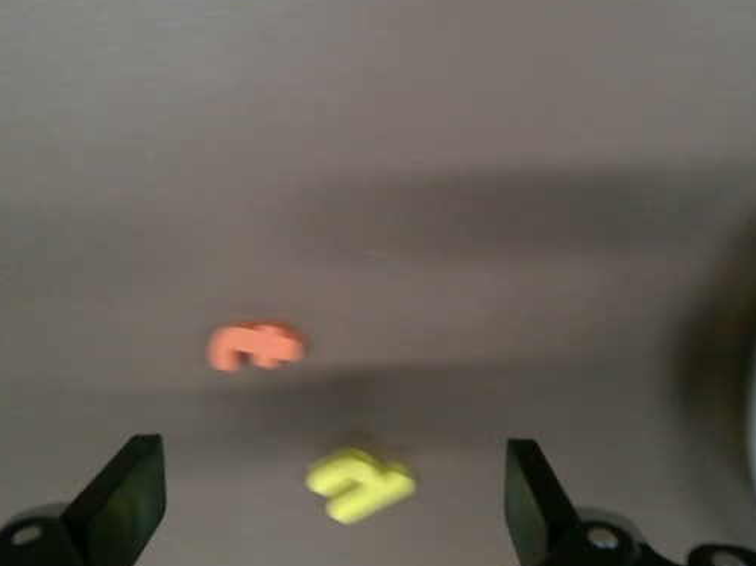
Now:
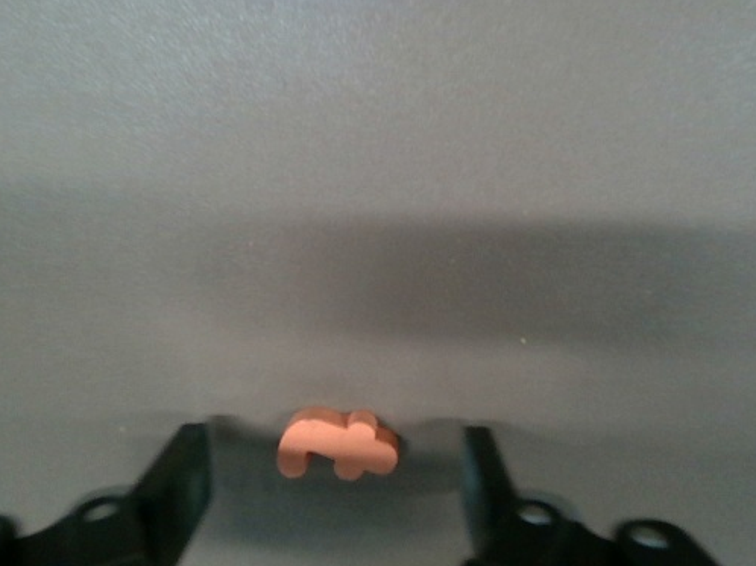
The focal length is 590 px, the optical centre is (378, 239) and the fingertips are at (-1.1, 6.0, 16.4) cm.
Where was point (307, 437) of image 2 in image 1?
[232, 341]
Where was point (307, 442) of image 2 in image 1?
[232, 344]
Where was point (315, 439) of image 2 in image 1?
[238, 341]
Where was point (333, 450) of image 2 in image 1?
[254, 348]
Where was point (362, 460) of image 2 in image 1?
[277, 353]
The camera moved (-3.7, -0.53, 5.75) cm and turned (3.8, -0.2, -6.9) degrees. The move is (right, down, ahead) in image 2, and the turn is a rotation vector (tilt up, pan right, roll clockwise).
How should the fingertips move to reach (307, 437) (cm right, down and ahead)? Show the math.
Same point in image 1: (232, 341)
Lens distortion: small
Without the rotation = (232, 341) rotated by (-3.8, 0.2, 6.9) degrees = (219, 363)
Shift in x = 219 - 307 = -88 px
Pixels from centre = 219 - 378 = -159 px
Depth = (focal length * move right - pixels from centre * move ahead) / shift = (590 * (-3.7) - (-159) * 5.75) / (-88) = (-2183 - (-914.25)) / (-88) = -1268.75 / (-88) = 14.4 cm
Right of the camera = (x - centre x) * depth / focal length = (307 - 378) * 14.4 / 590 = -1.7 cm
Down from the camera = (y - centre y) * depth / focal length = (437 - 239) * 14.4 / 590 = 4.8 cm
From the fingertips = (right, down, depth) - fingertips = (-1.7, 4.8, 14.4) - (-1.1, 6.0, 16.4) = (-0.6, -1.2, -2.0) cm
Between the fingers? maybe
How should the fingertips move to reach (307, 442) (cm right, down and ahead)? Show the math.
Same point in image 1: (232, 344)
Lens distortion: small
Without the rotation = (232, 344) rotated by (-3.8, 0.2, 6.9) degrees = (218, 366)
Shift in x = 218 - 307 = -89 px
Pixels from centre = 218 - 378 = -160 px
Depth = (focal length * move right - pixels from centre * move ahead) / shift = (590 * (-3.7) - (-160) * 5.75) / (-89) = (-2183 - (-920)) / (-89) = -1263 / (-89) = 14.2 cm
Right of the camera = (x - centre x) * depth / focal length = (307 - 378) * 14.2 / 590 = -1.7 cm
Down from the camera = (y - centre y) * depth / focal length = (442 - 239) * 14.2 / 590 = 4.9 cm
From the fingertips = (right, down, depth) - fingertips = (-1.7, 4.9, 14.2) - (-1.1, 6.0, 16.4) = (-0.6, -1.1, -2.2) cm
Between the fingers? maybe
